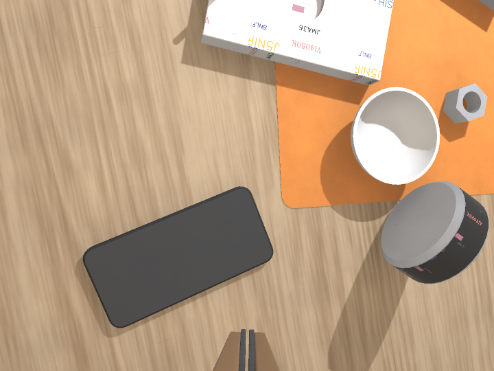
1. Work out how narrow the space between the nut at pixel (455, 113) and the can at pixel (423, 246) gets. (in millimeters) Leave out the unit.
76
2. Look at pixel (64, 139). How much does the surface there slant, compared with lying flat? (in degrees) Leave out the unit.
0
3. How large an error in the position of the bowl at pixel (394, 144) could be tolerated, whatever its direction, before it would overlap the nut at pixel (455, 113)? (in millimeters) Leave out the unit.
33
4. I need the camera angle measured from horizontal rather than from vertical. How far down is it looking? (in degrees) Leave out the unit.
78
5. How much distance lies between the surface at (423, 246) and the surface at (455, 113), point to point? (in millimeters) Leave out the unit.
149
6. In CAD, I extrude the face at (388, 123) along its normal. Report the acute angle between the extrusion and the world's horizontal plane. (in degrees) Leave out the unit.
90
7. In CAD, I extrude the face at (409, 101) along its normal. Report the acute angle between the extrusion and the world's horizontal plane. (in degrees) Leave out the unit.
24
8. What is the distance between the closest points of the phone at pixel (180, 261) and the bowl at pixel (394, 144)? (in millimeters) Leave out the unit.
96
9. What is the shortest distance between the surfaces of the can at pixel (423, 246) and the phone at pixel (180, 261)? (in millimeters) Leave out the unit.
97
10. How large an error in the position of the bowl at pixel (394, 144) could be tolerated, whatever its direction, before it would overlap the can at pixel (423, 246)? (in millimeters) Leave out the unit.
8
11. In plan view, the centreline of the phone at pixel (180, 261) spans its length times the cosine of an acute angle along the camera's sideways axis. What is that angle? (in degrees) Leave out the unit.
22
